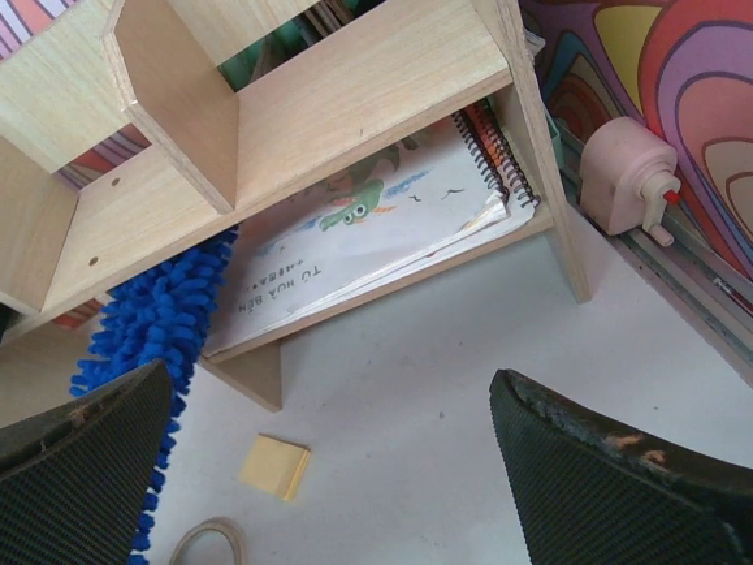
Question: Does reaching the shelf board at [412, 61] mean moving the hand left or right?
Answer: right

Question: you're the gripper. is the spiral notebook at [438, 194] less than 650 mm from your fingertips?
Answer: Yes.

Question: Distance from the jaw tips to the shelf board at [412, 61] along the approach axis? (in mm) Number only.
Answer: 245

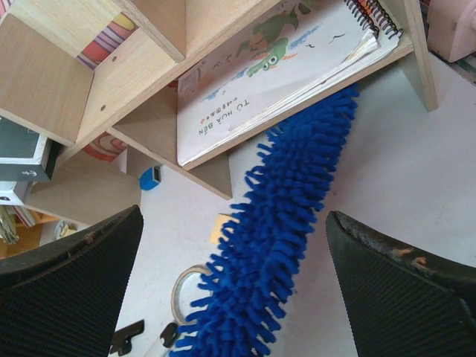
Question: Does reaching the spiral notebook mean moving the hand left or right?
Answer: right

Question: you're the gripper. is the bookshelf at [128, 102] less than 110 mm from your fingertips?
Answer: No.

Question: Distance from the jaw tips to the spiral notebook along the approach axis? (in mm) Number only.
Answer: 265

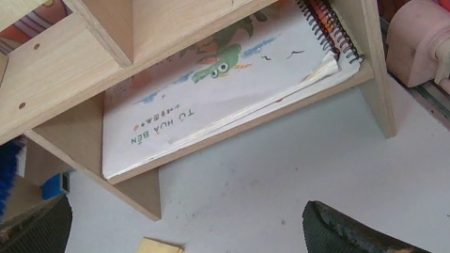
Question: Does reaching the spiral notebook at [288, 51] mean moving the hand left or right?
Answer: right

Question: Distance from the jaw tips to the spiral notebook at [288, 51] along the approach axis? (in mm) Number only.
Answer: 252

